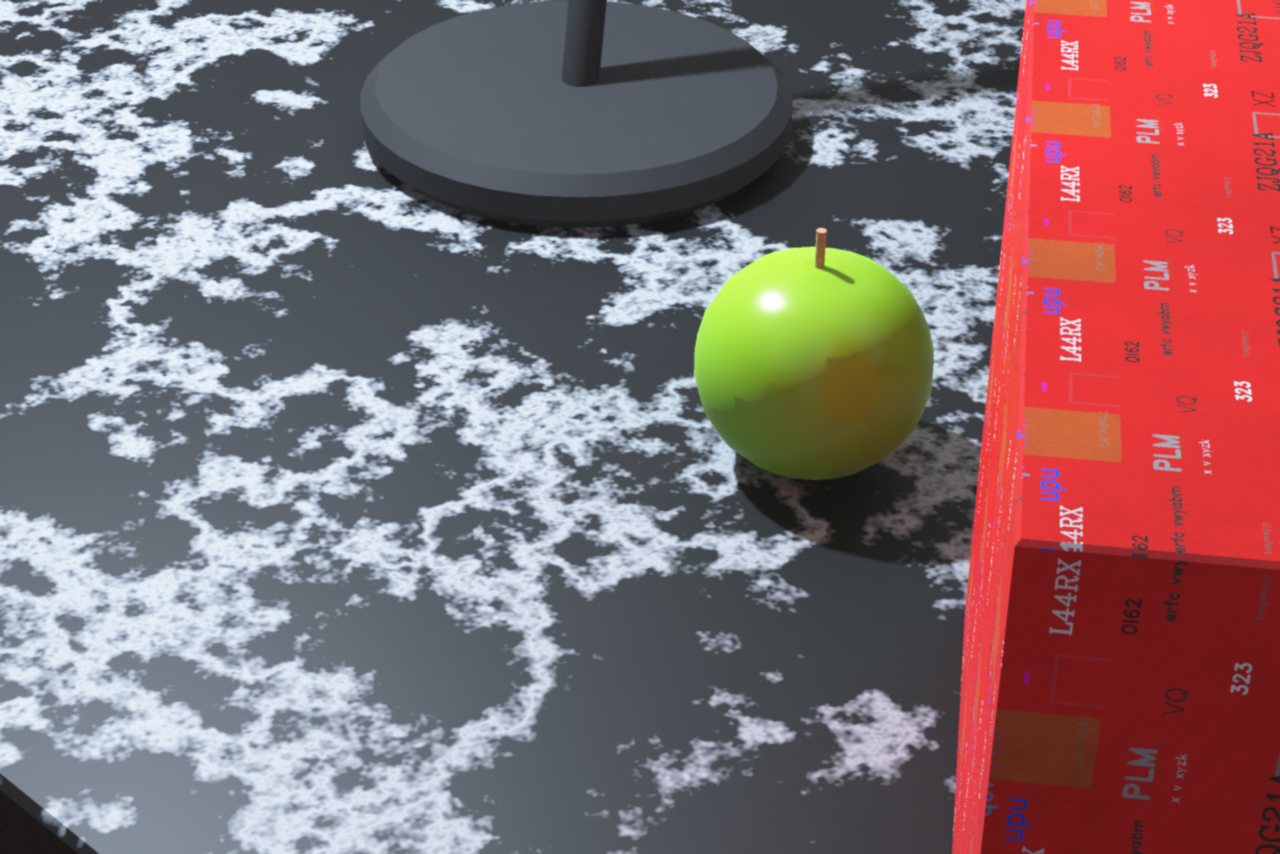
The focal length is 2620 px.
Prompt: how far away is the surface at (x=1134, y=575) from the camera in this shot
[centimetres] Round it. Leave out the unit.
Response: 36

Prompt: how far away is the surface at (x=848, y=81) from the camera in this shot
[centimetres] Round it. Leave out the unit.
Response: 87

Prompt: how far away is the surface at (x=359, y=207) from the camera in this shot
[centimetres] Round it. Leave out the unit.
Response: 79

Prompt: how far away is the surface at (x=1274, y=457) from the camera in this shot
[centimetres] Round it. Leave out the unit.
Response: 38

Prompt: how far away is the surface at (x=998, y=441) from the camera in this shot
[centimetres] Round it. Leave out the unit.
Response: 47

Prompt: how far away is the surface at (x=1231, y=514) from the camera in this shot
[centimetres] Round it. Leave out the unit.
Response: 37

